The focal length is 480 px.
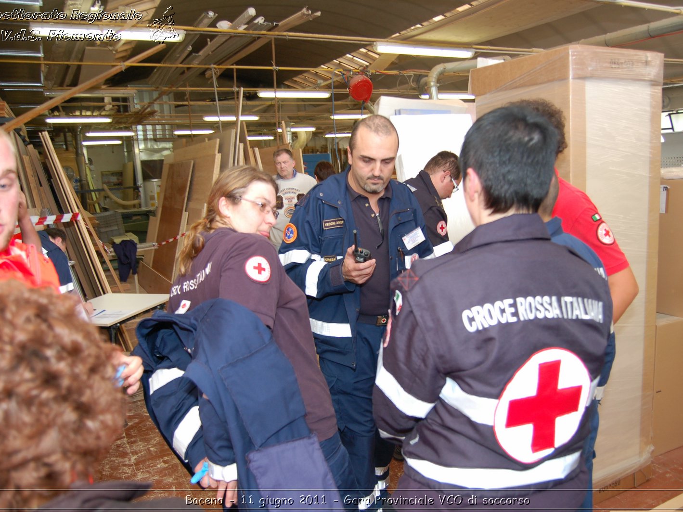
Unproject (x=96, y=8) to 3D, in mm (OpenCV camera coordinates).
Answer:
(-2754, -2783, 5453)

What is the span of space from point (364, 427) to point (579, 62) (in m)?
2.19

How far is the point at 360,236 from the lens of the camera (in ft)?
8.56

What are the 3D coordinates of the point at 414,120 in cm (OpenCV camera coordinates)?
(59, -110, 385)

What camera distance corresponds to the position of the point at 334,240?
8.44 feet

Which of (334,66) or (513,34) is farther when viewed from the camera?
(334,66)

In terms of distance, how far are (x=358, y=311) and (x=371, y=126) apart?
0.98 metres

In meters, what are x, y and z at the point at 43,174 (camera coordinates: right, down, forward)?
(-3.89, -1.07, 6.36)

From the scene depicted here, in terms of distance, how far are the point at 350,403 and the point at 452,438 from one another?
1400mm

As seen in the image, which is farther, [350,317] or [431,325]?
[350,317]

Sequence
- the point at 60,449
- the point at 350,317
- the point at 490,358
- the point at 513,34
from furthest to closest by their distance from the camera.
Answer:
the point at 513,34
the point at 350,317
the point at 490,358
the point at 60,449

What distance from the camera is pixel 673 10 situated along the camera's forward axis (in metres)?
5.45

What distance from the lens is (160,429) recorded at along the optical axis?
154cm

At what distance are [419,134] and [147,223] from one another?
11100 millimetres

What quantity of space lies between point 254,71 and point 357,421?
692 inches

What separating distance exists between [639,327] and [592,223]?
45.9 inches

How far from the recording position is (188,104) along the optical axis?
30.5 ft

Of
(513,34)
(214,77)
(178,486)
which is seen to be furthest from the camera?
(513,34)

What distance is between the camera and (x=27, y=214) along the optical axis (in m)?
2.47

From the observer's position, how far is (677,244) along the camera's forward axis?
3088mm

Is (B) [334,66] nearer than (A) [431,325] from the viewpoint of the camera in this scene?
No

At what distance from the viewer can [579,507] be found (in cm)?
141

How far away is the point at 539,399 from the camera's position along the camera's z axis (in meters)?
1.16
